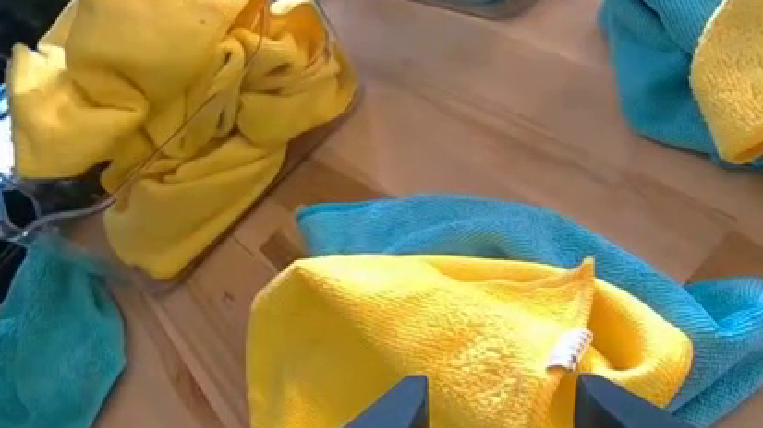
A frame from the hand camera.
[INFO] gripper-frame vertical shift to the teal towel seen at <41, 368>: down: 14.2 cm
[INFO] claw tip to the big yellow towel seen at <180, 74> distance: 35.4 cm
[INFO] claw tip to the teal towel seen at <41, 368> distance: 44.3 cm
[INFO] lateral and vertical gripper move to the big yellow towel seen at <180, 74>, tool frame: left: 18.1 cm; up: 5.5 cm
